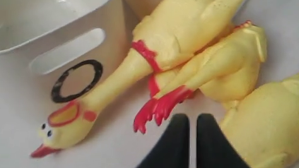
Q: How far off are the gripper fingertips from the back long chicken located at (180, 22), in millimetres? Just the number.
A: 268
